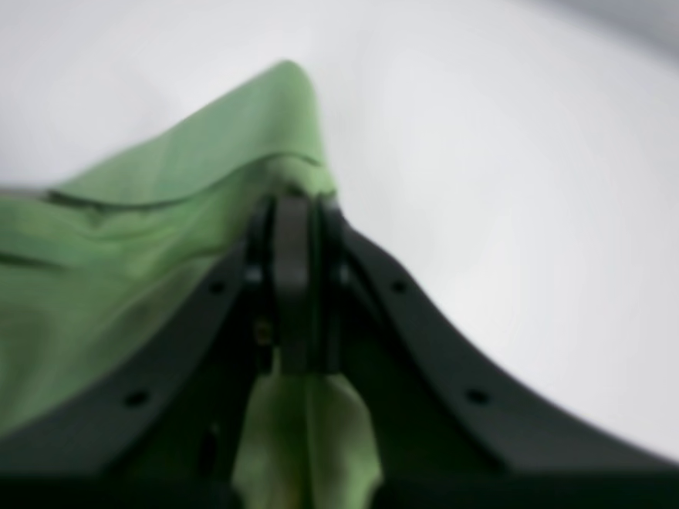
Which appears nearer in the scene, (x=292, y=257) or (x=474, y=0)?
(x=292, y=257)

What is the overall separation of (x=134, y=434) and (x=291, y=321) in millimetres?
47

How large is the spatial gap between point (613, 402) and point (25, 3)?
0.481 metres

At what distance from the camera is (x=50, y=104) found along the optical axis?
10.04 inches

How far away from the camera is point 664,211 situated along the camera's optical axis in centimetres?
36.0

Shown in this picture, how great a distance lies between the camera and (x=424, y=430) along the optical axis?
67 millimetres

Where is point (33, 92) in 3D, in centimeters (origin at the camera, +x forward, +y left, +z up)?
(25.4, 19.7, 10.4)

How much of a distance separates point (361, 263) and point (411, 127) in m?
0.255

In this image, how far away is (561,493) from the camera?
4.0 centimetres

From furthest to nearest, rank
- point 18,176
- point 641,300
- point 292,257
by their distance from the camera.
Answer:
point 641,300 > point 18,176 > point 292,257

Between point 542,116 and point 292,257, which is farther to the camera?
point 542,116

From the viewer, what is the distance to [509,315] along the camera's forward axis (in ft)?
0.976

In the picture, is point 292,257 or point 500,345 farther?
point 500,345

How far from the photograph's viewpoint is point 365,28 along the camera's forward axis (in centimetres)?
33.5

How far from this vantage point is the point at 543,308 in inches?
12.02

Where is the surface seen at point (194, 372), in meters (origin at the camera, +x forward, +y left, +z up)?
(0.064, 0.022, -0.018)

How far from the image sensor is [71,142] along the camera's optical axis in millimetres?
251

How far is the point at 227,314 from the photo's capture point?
3.03 inches

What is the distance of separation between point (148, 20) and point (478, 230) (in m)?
0.279

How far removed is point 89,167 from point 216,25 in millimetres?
142

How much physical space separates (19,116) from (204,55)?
126 millimetres

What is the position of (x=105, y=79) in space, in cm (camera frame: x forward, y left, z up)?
(26.9, 15.7, 11.7)

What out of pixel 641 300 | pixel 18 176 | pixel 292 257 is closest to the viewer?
pixel 292 257
